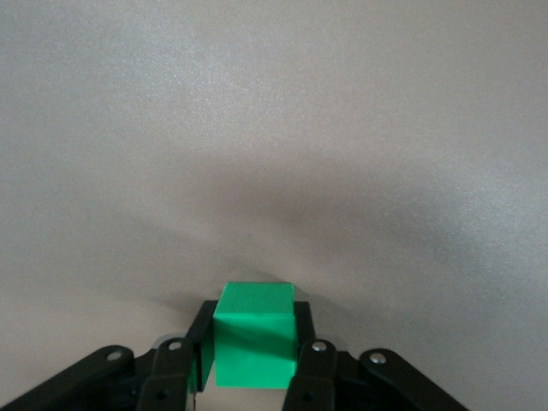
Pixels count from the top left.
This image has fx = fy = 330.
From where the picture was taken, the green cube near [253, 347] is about 0.14 m away.
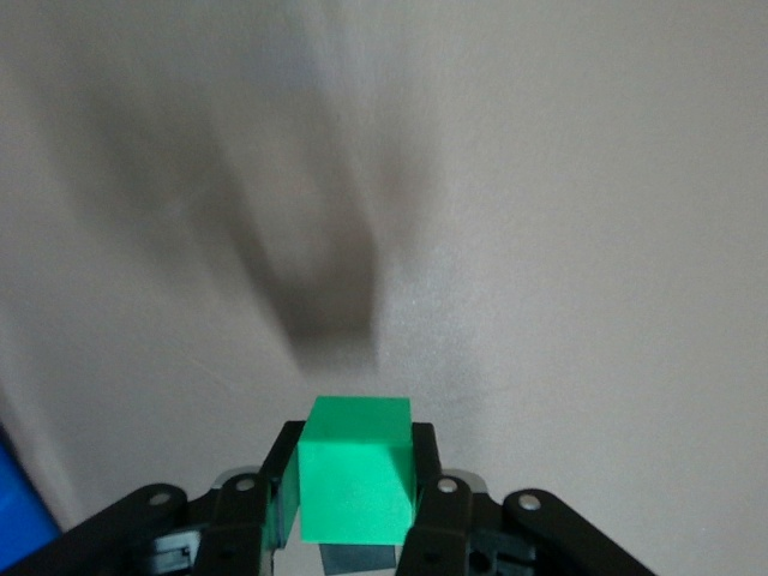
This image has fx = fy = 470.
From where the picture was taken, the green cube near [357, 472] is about 0.13 m away.
